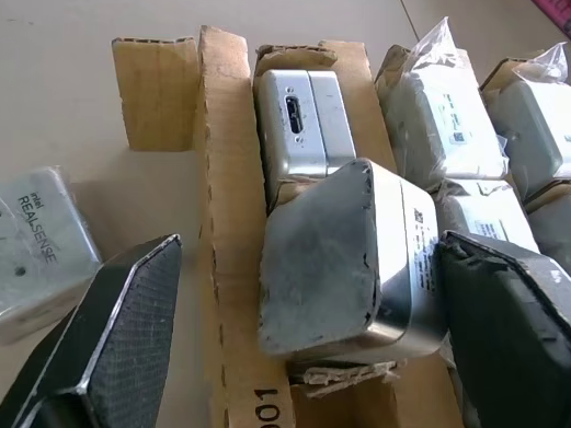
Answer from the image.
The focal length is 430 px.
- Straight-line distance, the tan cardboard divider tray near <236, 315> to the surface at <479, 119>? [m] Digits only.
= 0.098
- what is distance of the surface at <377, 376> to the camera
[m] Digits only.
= 0.109
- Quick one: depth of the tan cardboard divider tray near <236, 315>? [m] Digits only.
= 0.111
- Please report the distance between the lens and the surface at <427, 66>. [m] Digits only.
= 0.147
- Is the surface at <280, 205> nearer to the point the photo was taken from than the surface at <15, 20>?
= yes
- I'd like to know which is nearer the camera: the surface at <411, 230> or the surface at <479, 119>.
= surface at <411, 230>
